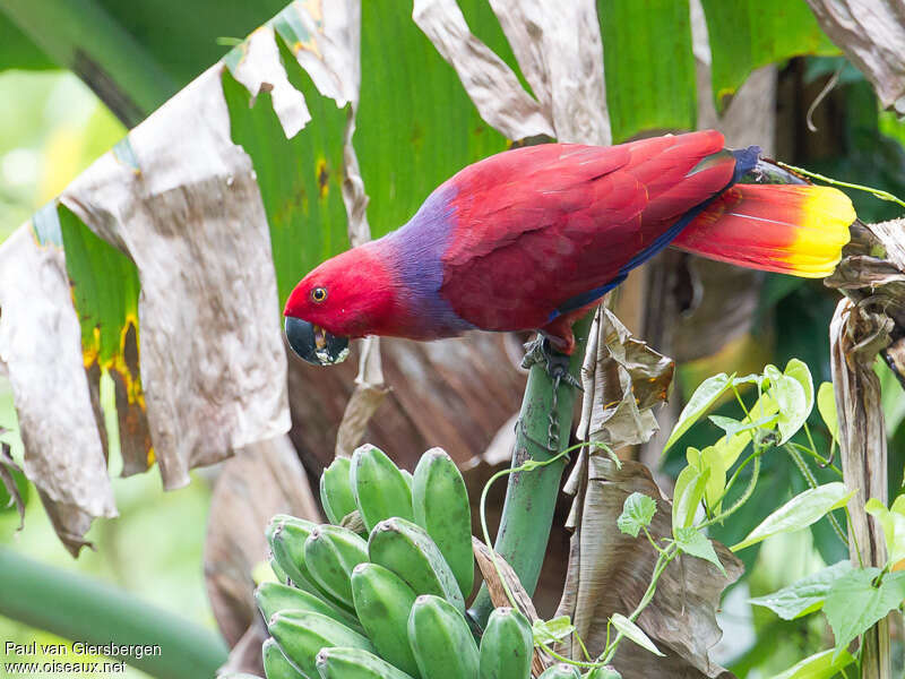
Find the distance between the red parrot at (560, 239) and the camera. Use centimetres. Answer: 83.3 centimetres
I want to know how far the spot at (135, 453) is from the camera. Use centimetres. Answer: 94.0 centimetres
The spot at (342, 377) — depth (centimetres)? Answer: 122.7 centimetres
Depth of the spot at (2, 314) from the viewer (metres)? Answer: 0.877 metres
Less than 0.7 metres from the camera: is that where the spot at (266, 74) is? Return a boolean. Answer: False
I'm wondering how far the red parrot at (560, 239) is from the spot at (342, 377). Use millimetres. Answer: 436 millimetres
